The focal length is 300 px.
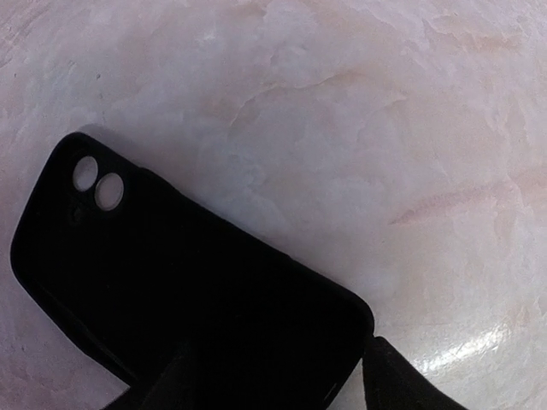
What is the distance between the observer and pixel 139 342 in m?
0.105

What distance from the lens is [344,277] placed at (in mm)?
108

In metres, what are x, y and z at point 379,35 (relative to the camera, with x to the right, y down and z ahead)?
(0.050, -0.080, 0.121)

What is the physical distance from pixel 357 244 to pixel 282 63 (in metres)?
0.081

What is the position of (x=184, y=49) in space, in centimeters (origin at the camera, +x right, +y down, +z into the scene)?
(-4.2, -7.3, 12.4)

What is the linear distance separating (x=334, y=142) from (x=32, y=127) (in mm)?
157

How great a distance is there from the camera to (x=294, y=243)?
0.111 metres

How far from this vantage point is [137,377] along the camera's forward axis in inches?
4.06

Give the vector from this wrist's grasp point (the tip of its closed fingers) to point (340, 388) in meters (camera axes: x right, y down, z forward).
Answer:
(0.025, 0.021, 0.007)

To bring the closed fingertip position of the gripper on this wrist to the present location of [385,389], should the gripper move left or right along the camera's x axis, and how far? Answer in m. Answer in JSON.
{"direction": "right", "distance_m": 0.032}

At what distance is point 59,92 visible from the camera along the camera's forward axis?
125 mm

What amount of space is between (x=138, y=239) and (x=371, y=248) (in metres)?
0.089

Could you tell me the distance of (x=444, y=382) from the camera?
10.0cm

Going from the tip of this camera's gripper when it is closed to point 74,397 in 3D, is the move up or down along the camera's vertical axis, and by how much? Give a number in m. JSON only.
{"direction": "down", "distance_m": 0.044}

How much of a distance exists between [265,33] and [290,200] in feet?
0.256

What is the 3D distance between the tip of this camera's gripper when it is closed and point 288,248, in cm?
3.9

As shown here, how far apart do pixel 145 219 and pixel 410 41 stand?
0.469 feet

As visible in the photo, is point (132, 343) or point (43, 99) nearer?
point (132, 343)

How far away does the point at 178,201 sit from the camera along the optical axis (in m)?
0.111

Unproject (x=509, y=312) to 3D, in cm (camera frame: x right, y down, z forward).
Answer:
(10.7, 4.9, 10.2)

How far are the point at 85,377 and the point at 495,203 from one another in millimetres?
204

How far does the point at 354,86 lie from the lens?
0.387 feet

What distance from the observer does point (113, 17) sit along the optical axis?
0.427 ft
